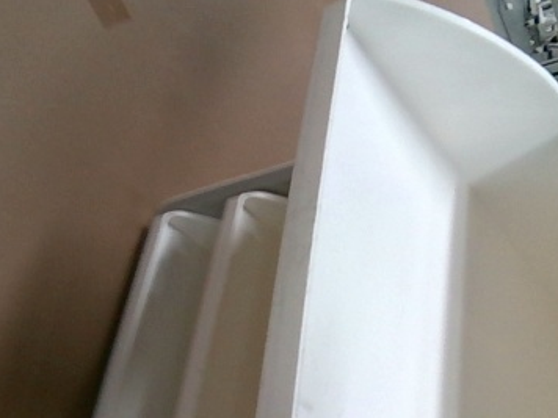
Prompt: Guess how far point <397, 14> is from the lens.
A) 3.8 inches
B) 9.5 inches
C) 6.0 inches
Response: B) 9.5 inches

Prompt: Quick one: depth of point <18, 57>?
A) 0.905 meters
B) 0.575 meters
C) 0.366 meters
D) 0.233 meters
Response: C) 0.366 meters

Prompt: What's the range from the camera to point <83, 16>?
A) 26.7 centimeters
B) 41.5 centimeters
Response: B) 41.5 centimeters

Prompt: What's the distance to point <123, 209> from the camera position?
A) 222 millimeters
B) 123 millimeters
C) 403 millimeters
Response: C) 403 millimeters

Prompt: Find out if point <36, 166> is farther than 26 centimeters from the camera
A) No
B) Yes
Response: B) Yes

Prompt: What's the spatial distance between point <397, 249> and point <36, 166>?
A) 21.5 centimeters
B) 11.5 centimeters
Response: A) 21.5 centimeters

